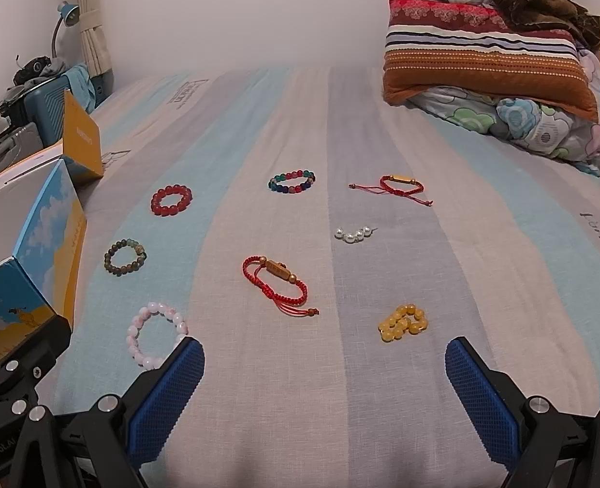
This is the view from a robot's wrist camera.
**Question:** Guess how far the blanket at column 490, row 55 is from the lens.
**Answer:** roughly 0.563 m

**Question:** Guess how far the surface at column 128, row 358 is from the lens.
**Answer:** roughly 0.234 m

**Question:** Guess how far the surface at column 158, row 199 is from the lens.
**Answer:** roughly 0.425 m

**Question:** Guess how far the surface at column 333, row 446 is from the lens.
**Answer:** roughly 0.180 m

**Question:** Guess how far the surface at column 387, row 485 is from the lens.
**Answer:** roughly 0.154 m

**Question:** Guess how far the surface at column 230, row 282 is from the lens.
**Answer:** roughly 0.299 m

